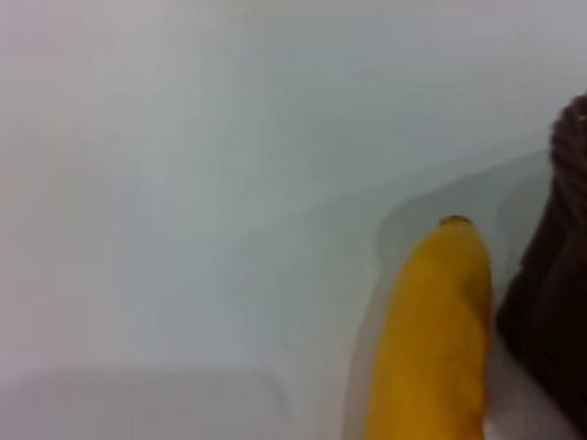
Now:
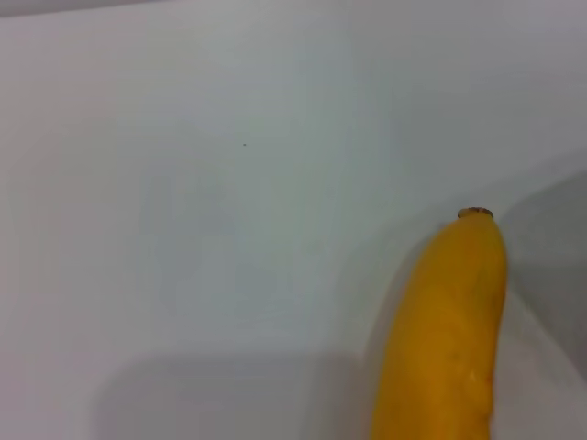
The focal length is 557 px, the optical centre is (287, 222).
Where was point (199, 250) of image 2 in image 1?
[58, 237]
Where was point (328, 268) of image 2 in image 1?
[199, 258]
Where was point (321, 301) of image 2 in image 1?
[189, 291]
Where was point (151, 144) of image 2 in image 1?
[13, 123]
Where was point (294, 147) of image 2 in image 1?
[173, 136]
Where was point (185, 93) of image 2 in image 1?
[57, 74]
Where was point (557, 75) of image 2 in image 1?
[431, 86]
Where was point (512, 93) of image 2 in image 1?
[389, 99]
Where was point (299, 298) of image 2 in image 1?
[166, 288]
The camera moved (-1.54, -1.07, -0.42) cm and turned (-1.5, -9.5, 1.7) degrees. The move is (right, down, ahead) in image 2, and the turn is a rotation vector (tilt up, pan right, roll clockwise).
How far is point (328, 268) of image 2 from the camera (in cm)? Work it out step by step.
Same point in image 1: (199, 258)
Lens distortion: small
With the camera's turn undone = (199, 258) rotated by (1.5, 9.5, -1.7) degrees = (293, 244)
Parallax in x = 293 − 328 = -35 px
Pixels from centre = 293 − 287 = 6 px
Depth = (focal length × move right − pixels from centre × move ahead) / parallax = (557 × (-1.54) − 6 × (-0.42)) / (-35) = (-857.78 − (-2.52)) / (-35) = -855.26 / (-35) = 24.4 cm
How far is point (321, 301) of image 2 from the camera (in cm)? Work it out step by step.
Same point in image 1: (189, 291)
Lens distortion: small
With the camera's turn undone = (189, 291) rotated by (1.5, 9.5, -1.7) degrees = (284, 277)
Parallax in x = 284 − 321 = -37 px
Pixels from centre = 284 − 287 = -3 px
Depth = (focal length × move right − pixels from centre × move ahead) / parallax = (557 × (-1.54) − (-3) × (-0.42)) / (-37) = (-857.78 − 1.26) / (-37) = -859.04 / (-37) = 23.2 cm
